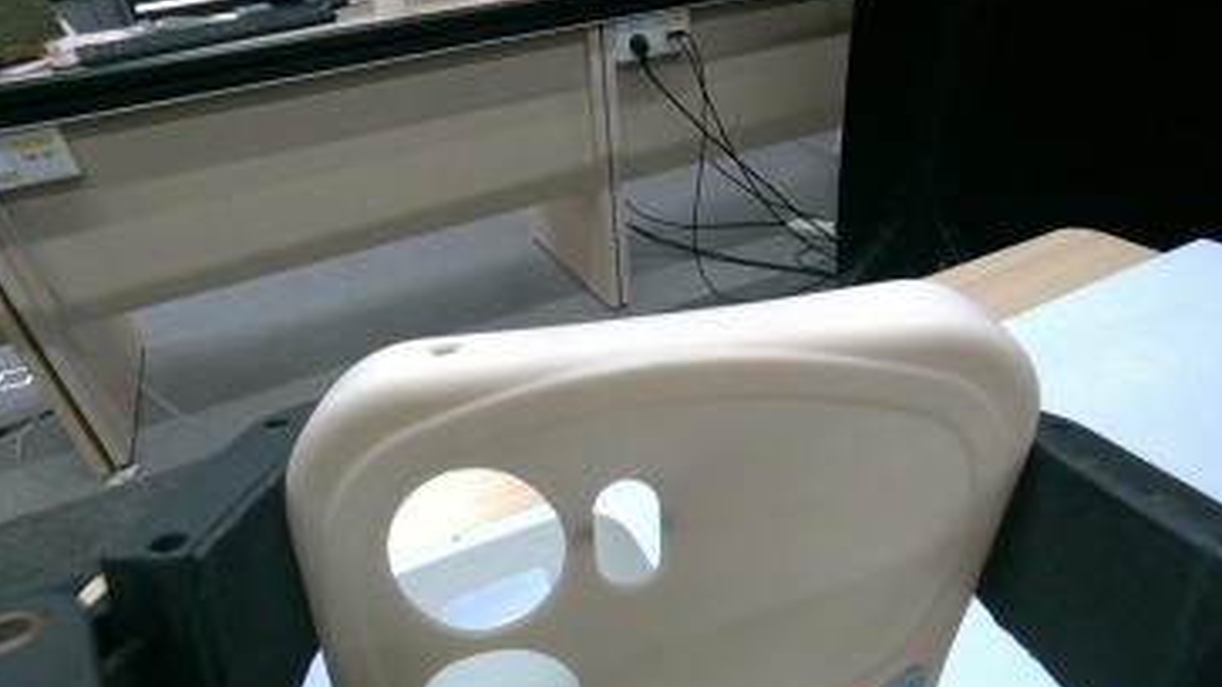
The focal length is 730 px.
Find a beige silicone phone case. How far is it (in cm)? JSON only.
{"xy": [802, 426], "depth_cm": 7.5}
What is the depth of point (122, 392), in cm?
164.8
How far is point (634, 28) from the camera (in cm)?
150.7
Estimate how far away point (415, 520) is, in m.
0.401
